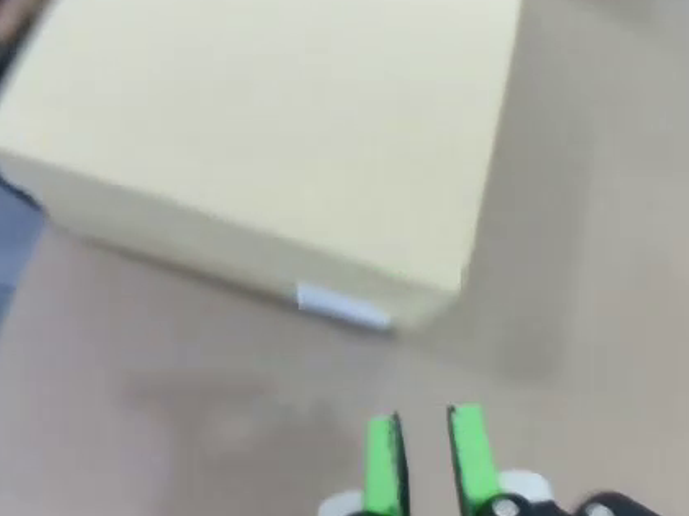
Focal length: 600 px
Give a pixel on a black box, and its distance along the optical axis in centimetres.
no black box in this image
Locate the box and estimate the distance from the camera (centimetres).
(274, 94), 24.8 cm
